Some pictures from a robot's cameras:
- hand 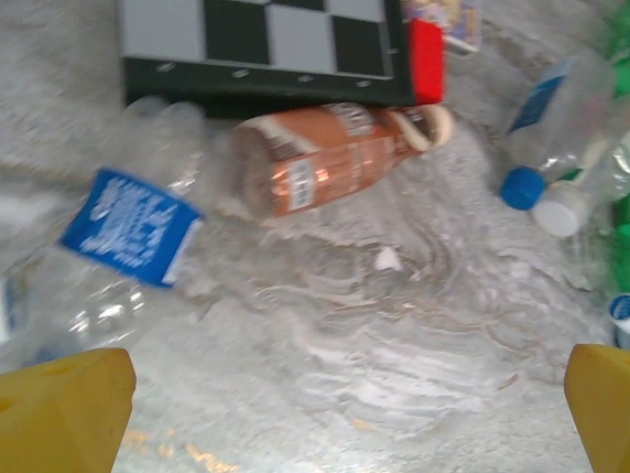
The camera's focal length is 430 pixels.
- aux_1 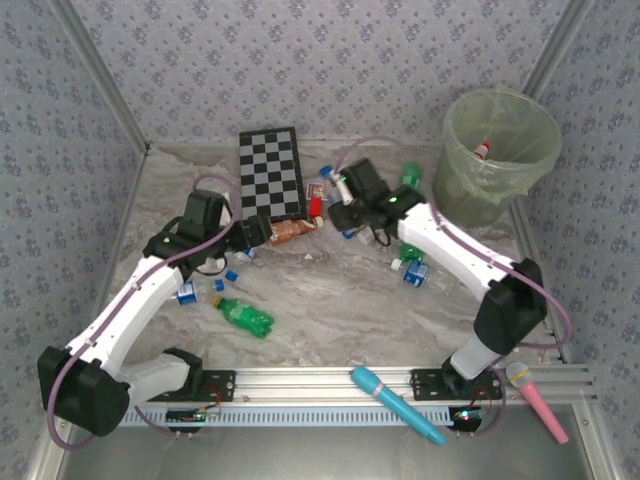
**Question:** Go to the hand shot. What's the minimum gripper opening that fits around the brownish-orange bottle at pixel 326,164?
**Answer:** 0.054 metres

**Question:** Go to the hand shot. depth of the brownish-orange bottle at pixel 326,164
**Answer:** 0.237 metres

